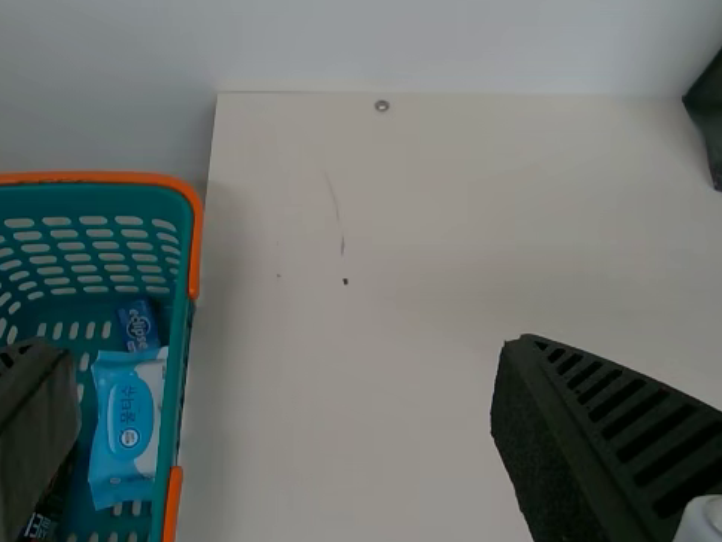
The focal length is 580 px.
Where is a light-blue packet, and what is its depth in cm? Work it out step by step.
Pixel: (127, 378)
Edge pixels: (124, 500), (130, 353)
Size in pixels = √((130 − 124)² + (500 − 353)²) = 147 px
Physical size ≈ 13.9 cm
Distance from the camera = focal length × physical size ÷ size in pixels = 580 × 13.9 ÷ 147 = 54.8 cm
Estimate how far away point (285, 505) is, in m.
0.420
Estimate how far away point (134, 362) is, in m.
0.567
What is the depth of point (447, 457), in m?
0.436
